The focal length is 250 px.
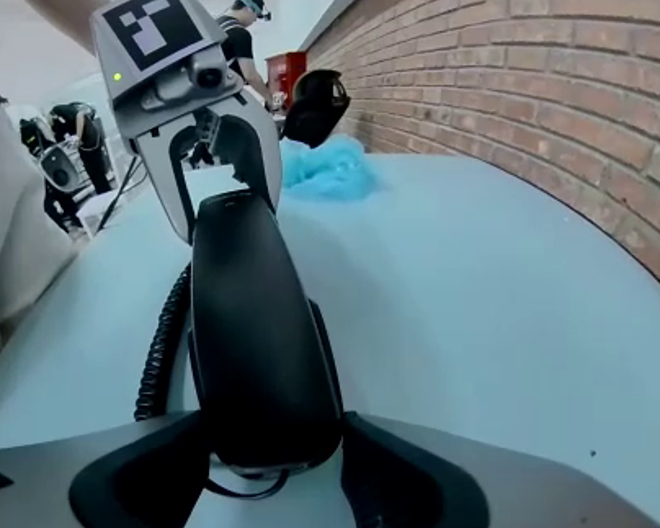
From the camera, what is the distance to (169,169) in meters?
0.159

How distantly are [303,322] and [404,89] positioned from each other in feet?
3.504

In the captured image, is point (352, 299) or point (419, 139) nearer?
point (352, 299)

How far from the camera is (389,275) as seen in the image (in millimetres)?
204

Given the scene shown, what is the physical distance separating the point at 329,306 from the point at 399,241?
0.373 feet

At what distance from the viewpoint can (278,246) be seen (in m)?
0.133

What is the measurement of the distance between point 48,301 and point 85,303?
0.065 metres

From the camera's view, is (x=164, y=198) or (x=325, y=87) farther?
(x=325, y=87)

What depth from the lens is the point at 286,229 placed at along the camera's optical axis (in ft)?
0.845

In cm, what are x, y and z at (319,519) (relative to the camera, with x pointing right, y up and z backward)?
(0.1, -10.4, -7.2)

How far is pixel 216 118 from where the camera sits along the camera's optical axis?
0.577 ft

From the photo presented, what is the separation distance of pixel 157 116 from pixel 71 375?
0.663 ft

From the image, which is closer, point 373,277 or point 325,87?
point 373,277

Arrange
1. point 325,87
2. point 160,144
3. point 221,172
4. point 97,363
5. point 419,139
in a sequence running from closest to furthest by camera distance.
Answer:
point 97,363
point 160,144
point 221,172
point 419,139
point 325,87

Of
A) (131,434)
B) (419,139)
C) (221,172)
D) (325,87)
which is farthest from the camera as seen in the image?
(325,87)

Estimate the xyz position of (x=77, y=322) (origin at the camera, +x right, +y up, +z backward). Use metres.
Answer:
(-0.210, -0.045, -0.137)

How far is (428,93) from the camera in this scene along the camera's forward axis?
0.735 meters

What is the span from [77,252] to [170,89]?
250 millimetres

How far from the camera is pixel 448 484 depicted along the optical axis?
49 mm

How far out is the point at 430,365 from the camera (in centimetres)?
13.8

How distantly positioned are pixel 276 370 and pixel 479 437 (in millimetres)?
109

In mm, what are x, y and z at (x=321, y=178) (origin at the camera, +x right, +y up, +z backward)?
(-10, 110, -316)

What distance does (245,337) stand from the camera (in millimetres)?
101
